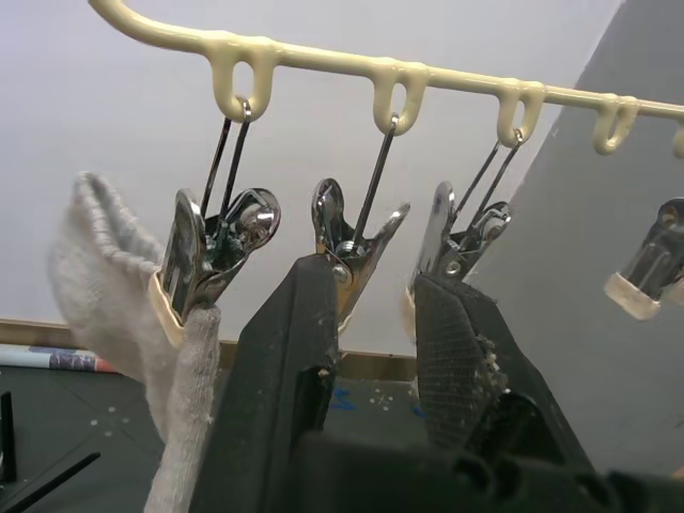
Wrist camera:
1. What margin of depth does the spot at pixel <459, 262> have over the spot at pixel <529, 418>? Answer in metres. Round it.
0.14m
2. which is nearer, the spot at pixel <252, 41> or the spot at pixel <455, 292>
the spot at pixel <455, 292>
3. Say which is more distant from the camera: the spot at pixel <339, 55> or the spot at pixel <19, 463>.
the spot at pixel <19, 463>
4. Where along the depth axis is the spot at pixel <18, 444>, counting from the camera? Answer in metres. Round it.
0.71m
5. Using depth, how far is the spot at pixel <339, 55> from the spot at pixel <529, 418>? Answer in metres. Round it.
0.13m
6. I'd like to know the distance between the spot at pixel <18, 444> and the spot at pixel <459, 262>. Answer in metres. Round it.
0.85m
